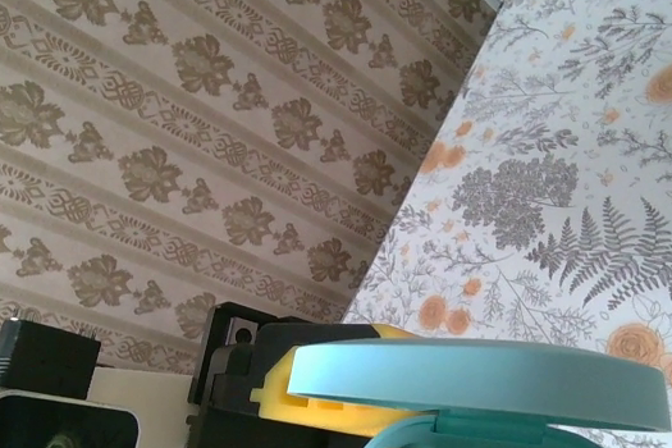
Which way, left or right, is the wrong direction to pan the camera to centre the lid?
left
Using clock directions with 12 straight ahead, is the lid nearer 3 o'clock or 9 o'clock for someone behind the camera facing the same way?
3 o'clock
